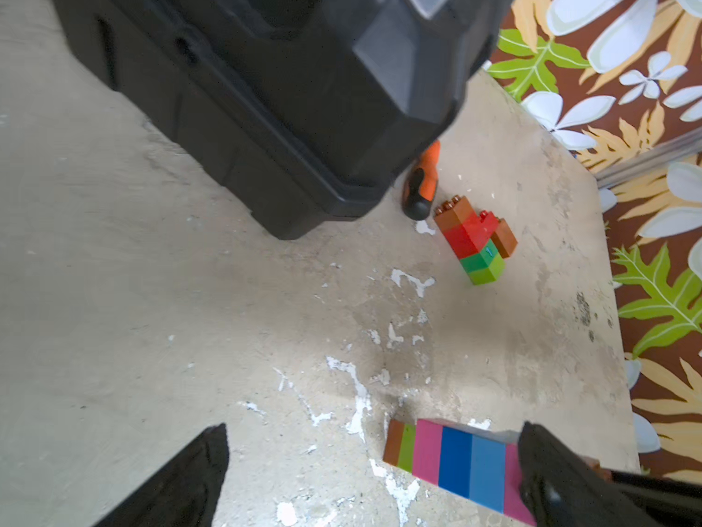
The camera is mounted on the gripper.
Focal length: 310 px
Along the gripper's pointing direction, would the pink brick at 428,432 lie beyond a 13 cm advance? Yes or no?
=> no
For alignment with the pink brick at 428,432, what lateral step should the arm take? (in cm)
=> 3.4 cm right
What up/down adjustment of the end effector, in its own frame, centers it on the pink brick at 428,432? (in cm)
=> 9.5 cm down
